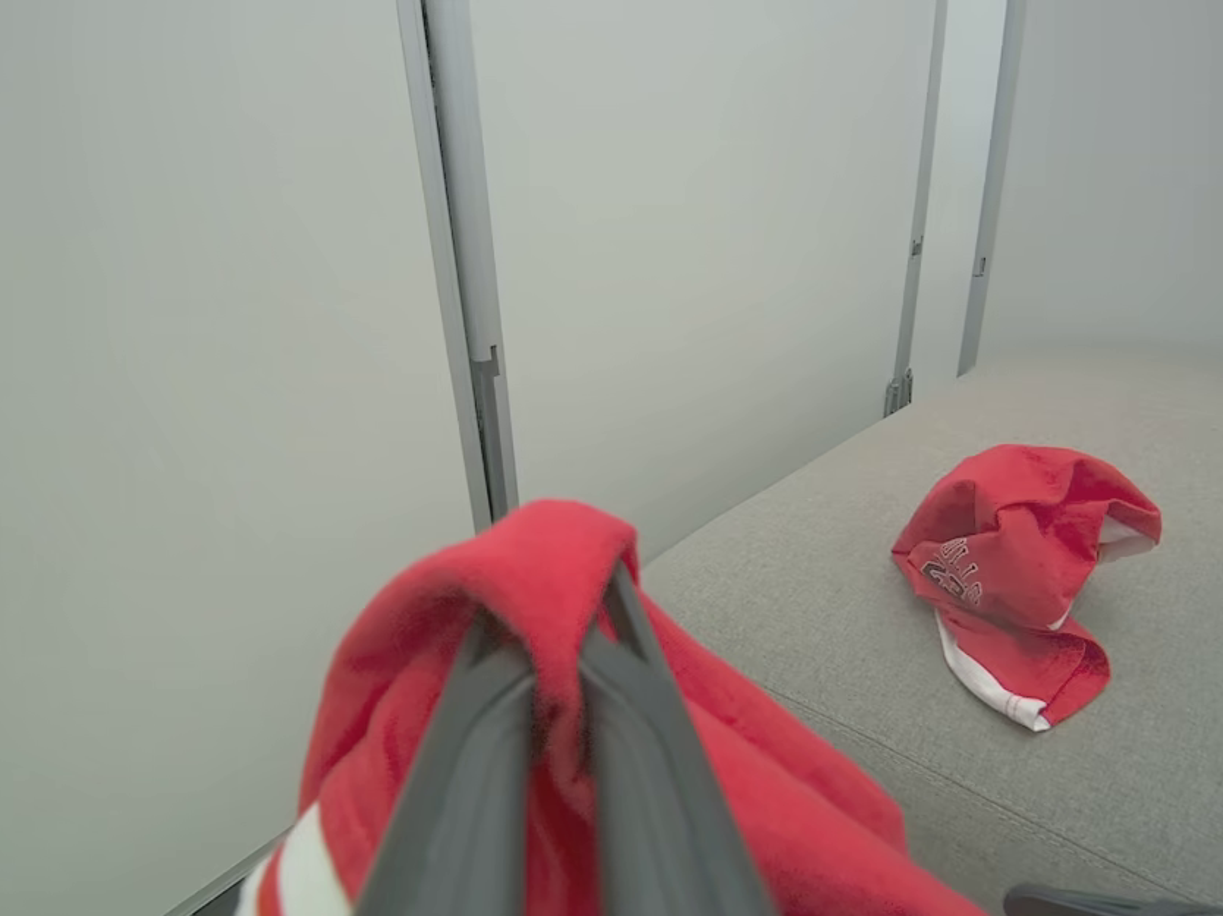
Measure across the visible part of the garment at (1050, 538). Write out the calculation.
Actual size ~ 16.4 cm
Edges: (957, 675), (1103, 462)
Size in pixels = sqrt((1103 - 957)**2 + (675 - 462)**2) = 258 px
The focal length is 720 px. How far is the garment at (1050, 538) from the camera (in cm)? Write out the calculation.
Depth = focal length * actual size / size in pixels = 720 * 16.4 / 258 = 45.8 cm
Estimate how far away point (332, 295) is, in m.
0.642
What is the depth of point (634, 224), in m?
0.881
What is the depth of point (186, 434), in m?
0.580
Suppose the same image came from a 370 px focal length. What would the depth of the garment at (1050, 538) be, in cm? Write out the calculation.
Depth = focal length * actual size / size in pixels = 370 * 16.4 / 258 = 23.5 cm
